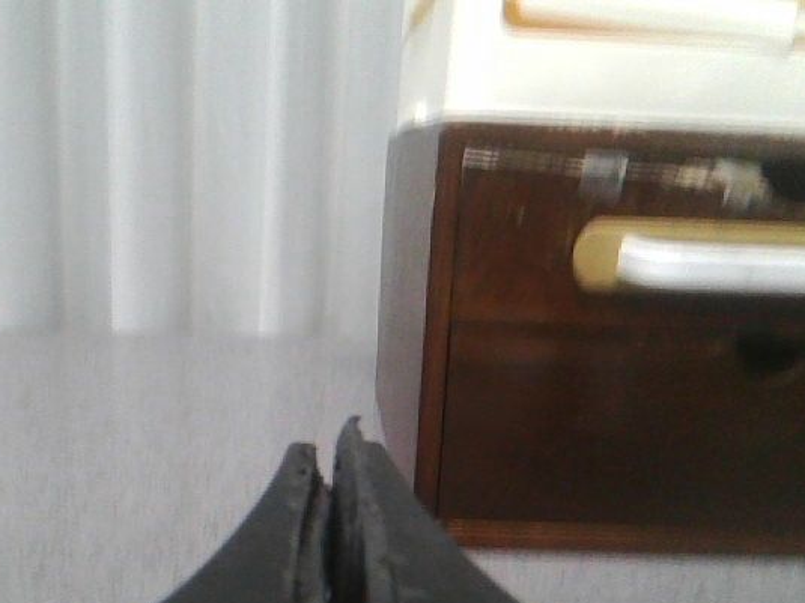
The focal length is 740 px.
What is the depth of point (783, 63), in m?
0.34
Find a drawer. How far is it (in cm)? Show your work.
Pixel: (662, 427)
Edges: (627, 526), (636, 326)
Apparent size = √((636 − 627)² + (526 − 326)²) = 200 px
Physical size ≈ 10.5 cm
Distance from the camera = focal length × physical size ÷ apparent size = 740 × 10.5 ÷ 200 = 38.9 cm
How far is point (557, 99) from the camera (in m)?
0.34
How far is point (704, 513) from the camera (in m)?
0.38
